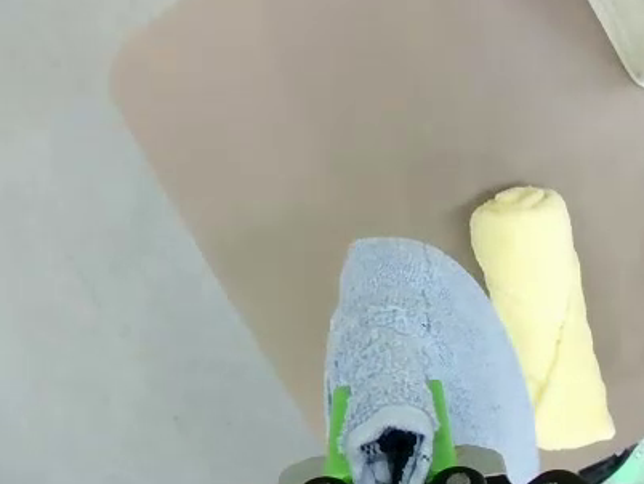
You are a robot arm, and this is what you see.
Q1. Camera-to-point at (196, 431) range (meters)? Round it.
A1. 1.7

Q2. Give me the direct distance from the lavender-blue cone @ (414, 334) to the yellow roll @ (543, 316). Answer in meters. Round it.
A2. 0.3

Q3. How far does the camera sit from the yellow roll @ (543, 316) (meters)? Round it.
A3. 0.4

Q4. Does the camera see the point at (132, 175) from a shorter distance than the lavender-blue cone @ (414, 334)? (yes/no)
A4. No.

